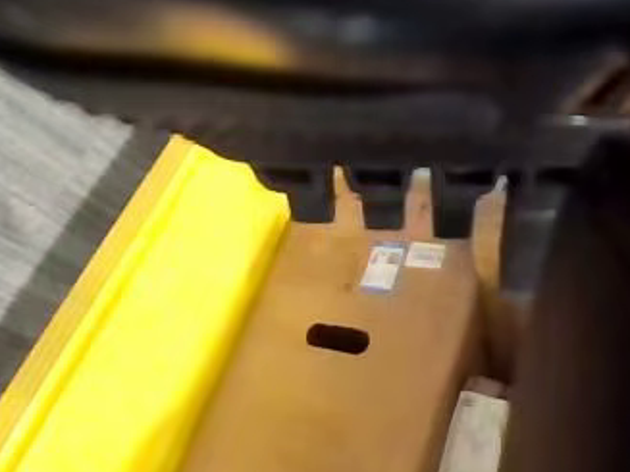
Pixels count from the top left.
depth of pixel (168, 340)
Measure in cm. Answer in a sentence. Answer: The distance between the lens and pixel (168, 340) is 66.7 cm.
depth of pixel (578, 295)
Measure in cm. Answer in a sentence. Answer: The distance between the lens and pixel (578, 295) is 5.7 cm.
depth of pixel (509, 253)
Measure in cm. Answer in a sentence. Answer: The distance between the lens and pixel (509, 253) is 12.3 cm.
depth of pixel (97, 453)
Measure in cm. Answer in a sentence. Answer: The distance between the lens and pixel (97, 453) is 61.9 cm.
depth of pixel (569, 442)
Measure in cm. Answer in a sentence. Answer: The distance between the lens and pixel (569, 442) is 5.5 cm.
depth of pixel (513, 336)
Measure in cm. Answer in a sentence. Answer: The distance between the lens and pixel (513, 336) is 56.6 cm.
How far from the camera would you say pixel (588, 262) is in cm? Answer in a sentence. Answer: In camera coordinates, pixel (588, 262) has a depth of 5.7 cm.
Using depth, how far is pixel (97, 453) from pixel (588, 262) in cm? Answer in a sentence. Answer: Measured in 3D, the distance from pixel (97, 453) to pixel (588, 262) is 65.1 cm.
